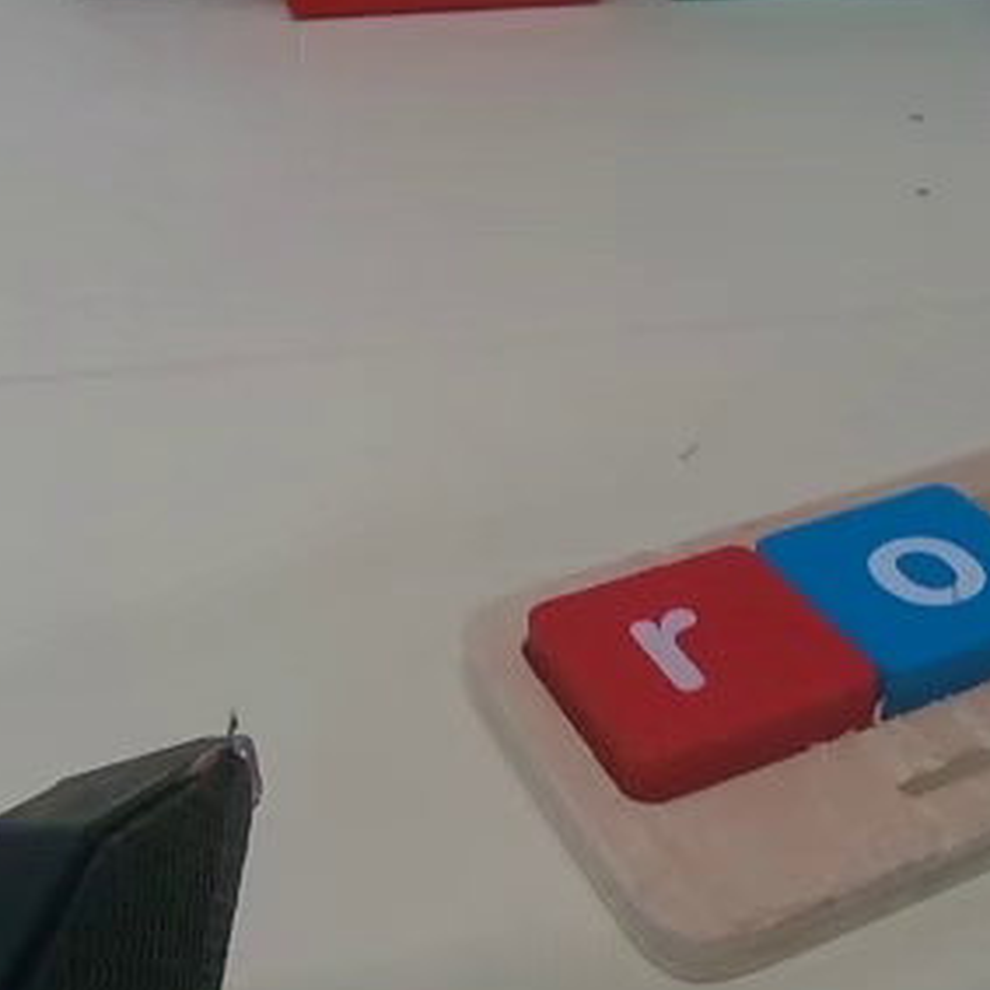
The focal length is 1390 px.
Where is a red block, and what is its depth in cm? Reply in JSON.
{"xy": [697, 669], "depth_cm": 15.7}
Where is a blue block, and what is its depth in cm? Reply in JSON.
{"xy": [921, 578], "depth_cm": 17.1}
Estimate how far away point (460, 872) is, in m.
0.148
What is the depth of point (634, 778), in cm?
14.9
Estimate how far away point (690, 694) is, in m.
0.154
